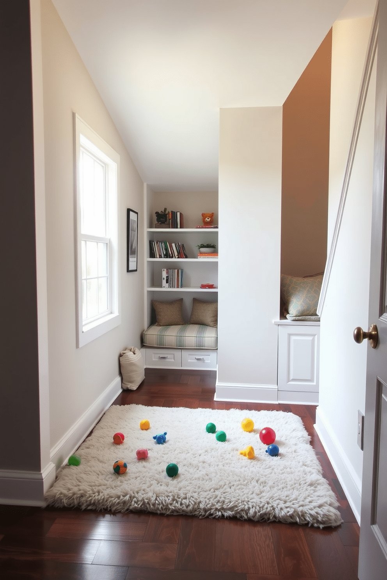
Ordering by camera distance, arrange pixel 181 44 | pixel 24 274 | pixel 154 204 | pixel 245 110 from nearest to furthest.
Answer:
pixel 24 274, pixel 181 44, pixel 245 110, pixel 154 204

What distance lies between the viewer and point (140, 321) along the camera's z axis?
13.8 feet

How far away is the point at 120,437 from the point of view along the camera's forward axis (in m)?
2.40

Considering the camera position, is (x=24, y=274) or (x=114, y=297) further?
(x=114, y=297)

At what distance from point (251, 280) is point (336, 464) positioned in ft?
4.94

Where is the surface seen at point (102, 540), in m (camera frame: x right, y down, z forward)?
(-0.39, 1.06, 1.64)

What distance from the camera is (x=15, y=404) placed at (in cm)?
188

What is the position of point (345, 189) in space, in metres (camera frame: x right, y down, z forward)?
(0.82, -0.54, 2.09)

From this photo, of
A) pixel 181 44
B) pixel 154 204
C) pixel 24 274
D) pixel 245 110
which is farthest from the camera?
pixel 154 204

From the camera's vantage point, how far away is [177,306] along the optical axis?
179 inches

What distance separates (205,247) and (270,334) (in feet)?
5.12

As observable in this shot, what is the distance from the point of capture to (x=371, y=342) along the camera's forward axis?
1218mm

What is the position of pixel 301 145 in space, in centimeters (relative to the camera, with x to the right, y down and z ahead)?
(115, -153, 410)

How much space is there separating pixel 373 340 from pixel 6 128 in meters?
1.79

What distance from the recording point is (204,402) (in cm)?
319

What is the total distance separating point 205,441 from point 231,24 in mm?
2538

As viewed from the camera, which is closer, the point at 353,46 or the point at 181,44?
the point at 353,46

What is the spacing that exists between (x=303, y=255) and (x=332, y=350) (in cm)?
200

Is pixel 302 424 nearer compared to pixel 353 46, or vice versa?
pixel 353 46

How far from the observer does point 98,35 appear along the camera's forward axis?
93.6 inches

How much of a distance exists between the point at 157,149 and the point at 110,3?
62.0 inches

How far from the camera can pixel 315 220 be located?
4.12 meters

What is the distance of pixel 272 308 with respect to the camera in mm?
3182
